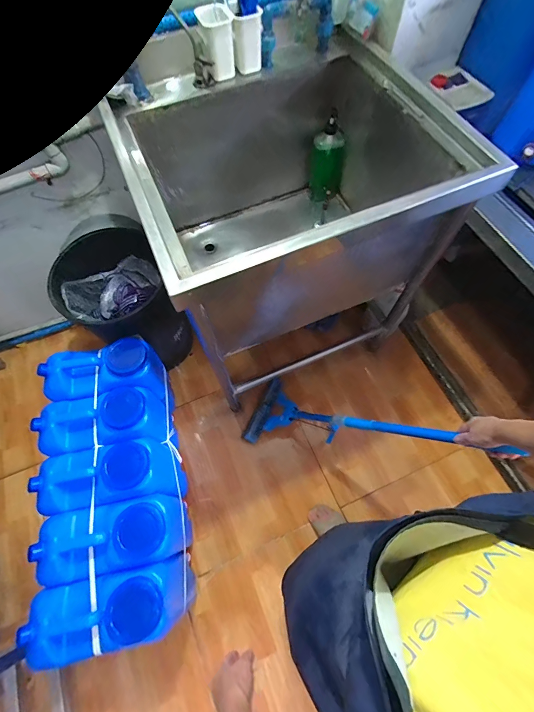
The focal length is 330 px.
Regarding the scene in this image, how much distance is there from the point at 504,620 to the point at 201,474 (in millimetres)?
1227

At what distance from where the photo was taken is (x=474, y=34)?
101.2 cm

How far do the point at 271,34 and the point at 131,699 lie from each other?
1.913 meters

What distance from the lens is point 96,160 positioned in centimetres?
101.5

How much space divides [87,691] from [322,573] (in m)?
1.070

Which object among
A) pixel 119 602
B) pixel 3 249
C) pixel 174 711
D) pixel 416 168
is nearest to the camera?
pixel 119 602

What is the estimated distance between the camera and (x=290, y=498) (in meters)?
1.242

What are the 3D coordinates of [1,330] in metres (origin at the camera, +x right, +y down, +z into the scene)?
(-1.193, -0.116, 1.467)

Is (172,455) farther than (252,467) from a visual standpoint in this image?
No

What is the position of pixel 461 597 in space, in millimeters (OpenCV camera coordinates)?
(140, 174, 235)

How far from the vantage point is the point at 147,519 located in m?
0.818

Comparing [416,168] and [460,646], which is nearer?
[460,646]

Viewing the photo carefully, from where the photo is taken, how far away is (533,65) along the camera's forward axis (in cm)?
93.4

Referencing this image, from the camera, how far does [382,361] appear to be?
1.471 m

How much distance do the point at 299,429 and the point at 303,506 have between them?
11.69 inches

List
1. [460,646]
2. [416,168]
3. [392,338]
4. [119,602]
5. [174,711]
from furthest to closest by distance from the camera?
[392,338] > [174,711] > [416,168] > [119,602] > [460,646]

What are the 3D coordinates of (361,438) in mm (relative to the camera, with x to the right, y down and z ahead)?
(375, 330, 1294)

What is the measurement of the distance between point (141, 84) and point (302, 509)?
4.555ft

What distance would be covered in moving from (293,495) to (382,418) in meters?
0.493

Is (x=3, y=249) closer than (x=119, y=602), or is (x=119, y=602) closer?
(x=119, y=602)

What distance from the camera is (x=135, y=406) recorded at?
3.170 ft

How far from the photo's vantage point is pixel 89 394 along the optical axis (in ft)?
3.411

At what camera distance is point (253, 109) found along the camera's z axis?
105.3 cm
